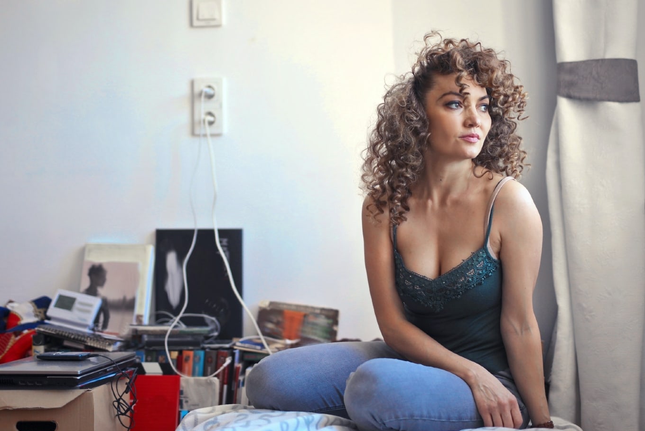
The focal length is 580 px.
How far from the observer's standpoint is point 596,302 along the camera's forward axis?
1.68 metres

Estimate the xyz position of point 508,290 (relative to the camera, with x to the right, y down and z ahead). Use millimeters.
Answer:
(394, 159, 1236)

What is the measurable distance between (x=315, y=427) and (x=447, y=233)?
1.68 ft

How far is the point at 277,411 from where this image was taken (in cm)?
119

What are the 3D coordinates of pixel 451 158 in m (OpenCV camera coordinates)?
(0.30, -0.13, 1.36)

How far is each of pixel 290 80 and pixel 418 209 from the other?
2.91ft

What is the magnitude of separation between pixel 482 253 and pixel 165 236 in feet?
3.97

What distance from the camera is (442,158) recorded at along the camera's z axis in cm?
138

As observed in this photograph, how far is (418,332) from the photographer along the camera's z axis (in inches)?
50.3

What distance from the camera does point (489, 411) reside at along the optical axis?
1113 mm

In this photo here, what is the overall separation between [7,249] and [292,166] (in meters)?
1.09

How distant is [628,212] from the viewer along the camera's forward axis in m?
1.69

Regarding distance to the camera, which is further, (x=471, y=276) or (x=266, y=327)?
(x=266, y=327)

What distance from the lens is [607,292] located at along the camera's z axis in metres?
1.67

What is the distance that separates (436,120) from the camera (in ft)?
4.42

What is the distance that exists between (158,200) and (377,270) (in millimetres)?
1045

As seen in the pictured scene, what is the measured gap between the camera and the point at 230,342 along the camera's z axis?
6.36 feet

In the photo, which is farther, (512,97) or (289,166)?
(289,166)

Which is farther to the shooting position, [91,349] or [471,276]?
[91,349]

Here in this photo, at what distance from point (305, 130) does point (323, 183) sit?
0.64 ft

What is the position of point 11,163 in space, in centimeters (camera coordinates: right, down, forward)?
(-114, -19, 214)
